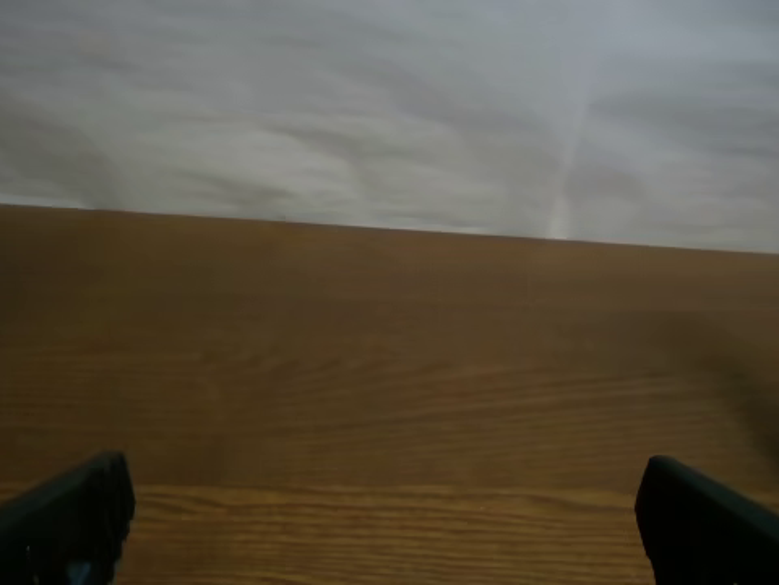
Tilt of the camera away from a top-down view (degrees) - 60 deg
